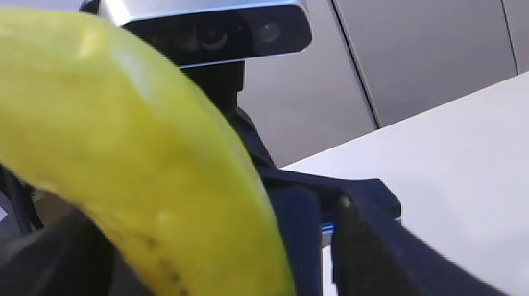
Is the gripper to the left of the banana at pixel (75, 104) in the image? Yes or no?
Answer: no
